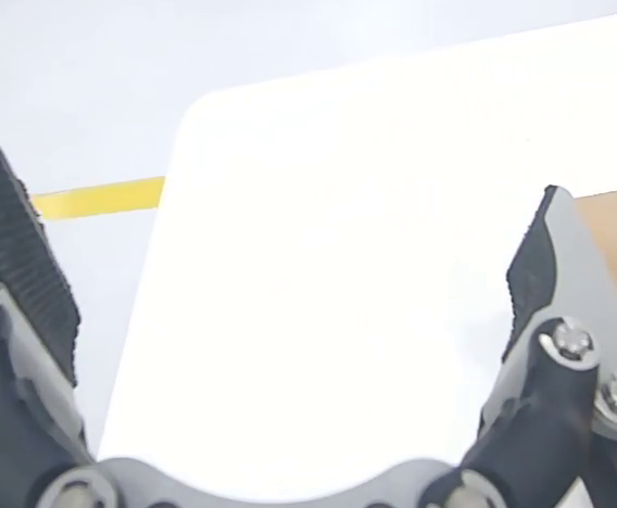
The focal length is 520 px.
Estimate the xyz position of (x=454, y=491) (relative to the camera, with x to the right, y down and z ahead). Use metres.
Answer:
(0.017, 0.028, 0.068)

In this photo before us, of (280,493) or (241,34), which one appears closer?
(280,493)

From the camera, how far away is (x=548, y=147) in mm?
471

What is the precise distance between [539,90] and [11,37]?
2.341 metres

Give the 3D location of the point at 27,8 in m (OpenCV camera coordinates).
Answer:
(-1.292, -1.114, 2.145)

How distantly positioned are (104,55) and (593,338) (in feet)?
6.658

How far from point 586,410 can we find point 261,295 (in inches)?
16.67

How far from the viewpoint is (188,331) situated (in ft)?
1.657

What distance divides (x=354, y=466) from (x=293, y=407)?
0.065m

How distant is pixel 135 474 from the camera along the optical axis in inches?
2.72

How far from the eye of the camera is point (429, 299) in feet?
1.475

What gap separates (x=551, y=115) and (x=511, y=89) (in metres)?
0.048

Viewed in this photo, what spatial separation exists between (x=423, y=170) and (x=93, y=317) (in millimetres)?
1074

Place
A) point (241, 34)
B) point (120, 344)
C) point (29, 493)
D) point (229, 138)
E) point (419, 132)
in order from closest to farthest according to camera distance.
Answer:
point (29, 493) < point (419, 132) < point (229, 138) < point (120, 344) < point (241, 34)

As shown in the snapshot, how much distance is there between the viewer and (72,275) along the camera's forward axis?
1397 millimetres

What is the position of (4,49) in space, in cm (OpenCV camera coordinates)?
(-131.6, -87.0, 204.3)

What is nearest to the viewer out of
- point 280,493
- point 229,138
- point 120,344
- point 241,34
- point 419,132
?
point 280,493

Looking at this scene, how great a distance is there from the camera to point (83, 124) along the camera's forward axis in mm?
1664

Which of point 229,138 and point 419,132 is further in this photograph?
point 229,138

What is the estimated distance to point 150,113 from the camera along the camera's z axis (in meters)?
1.582

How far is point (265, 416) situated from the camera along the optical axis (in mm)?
451

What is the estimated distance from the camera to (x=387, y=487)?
7.0cm
